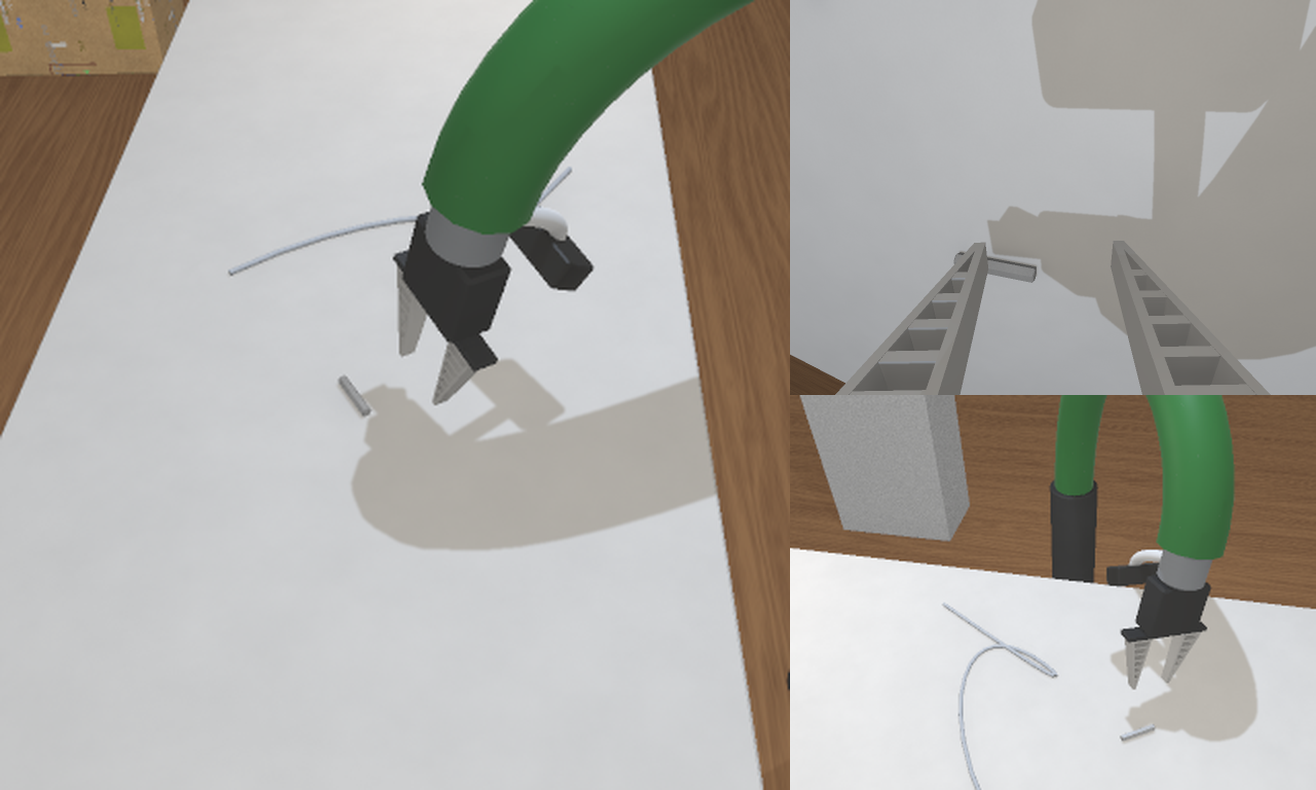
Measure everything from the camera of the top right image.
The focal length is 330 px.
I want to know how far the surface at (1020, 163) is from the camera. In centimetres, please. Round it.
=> 14 centimetres
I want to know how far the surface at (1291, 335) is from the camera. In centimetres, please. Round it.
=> 16 centimetres
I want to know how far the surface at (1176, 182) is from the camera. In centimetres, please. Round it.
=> 13 centimetres
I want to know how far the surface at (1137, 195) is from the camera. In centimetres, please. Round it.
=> 13 centimetres
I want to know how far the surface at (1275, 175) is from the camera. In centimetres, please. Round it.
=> 12 centimetres
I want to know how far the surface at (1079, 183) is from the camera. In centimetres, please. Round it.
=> 14 centimetres
